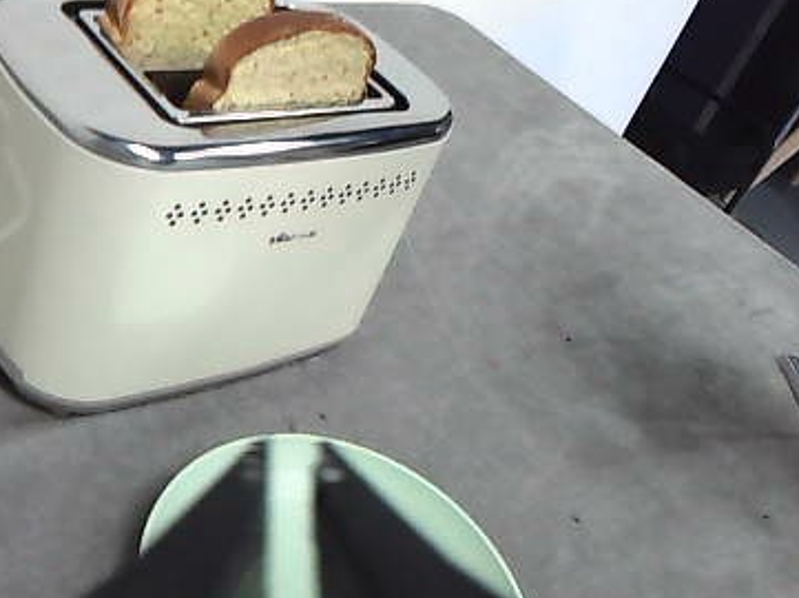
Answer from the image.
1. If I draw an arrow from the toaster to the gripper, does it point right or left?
right
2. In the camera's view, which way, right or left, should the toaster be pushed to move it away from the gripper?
left
